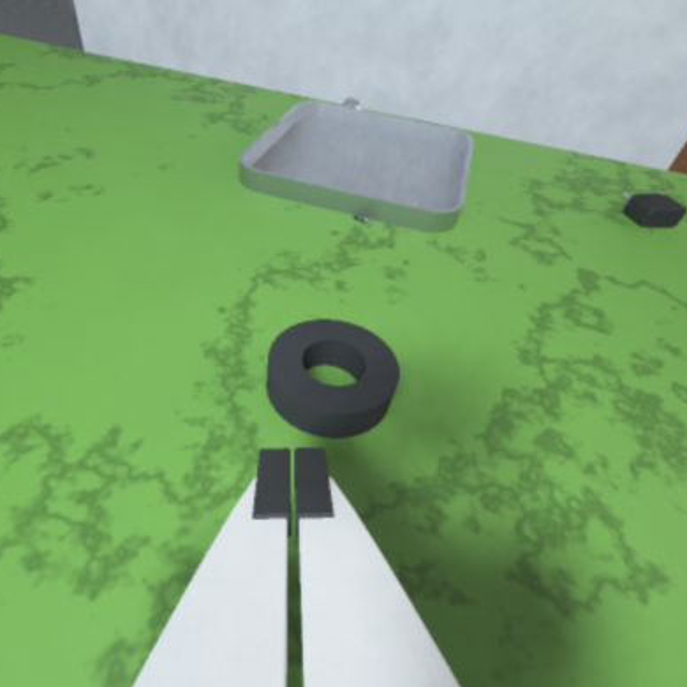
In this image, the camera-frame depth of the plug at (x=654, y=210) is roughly 43 cm.
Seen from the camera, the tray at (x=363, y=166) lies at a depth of 46 cm.
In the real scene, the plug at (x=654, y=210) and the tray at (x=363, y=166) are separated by 25 cm, point to point.
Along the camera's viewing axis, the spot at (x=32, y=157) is 38 cm out.
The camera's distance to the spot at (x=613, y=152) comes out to 88 cm.
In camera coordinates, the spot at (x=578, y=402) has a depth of 26 cm.
